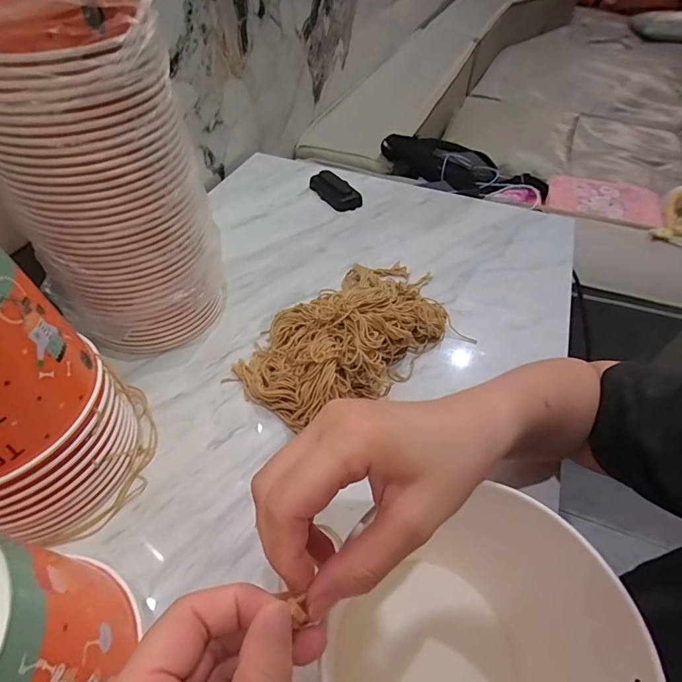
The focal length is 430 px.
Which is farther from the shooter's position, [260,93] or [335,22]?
[335,22]

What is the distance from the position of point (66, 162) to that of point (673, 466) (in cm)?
49.9

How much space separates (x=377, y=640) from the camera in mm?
307

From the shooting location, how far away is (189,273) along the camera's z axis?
464mm

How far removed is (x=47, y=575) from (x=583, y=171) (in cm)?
151.3

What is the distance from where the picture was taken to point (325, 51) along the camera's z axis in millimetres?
1055

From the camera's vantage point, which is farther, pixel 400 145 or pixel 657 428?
pixel 400 145

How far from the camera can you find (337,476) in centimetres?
18.8

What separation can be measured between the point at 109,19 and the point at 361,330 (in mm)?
323

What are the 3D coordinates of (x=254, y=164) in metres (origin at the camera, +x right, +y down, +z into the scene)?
(-0.160, -0.325, 0.794)

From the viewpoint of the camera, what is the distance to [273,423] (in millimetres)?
446

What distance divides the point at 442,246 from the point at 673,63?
2266mm

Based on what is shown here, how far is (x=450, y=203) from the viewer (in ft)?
2.427

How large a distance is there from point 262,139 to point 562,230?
0.606 m

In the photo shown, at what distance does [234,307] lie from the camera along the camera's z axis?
1.843ft

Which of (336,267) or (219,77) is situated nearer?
(336,267)

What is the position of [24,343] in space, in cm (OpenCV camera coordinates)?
(-21.2, 0.2, 28.8)

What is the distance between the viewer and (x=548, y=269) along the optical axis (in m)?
0.631

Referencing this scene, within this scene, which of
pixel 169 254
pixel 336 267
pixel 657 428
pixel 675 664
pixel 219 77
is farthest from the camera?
pixel 219 77

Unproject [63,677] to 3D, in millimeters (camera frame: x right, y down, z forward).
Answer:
(-148, 180, 231)

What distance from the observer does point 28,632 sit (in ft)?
0.702

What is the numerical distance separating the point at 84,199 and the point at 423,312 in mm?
356

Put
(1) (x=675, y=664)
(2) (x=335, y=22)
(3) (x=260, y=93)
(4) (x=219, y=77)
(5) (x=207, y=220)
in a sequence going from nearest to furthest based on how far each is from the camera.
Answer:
(1) (x=675, y=664) → (5) (x=207, y=220) → (4) (x=219, y=77) → (3) (x=260, y=93) → (2) (x=335, y=22)
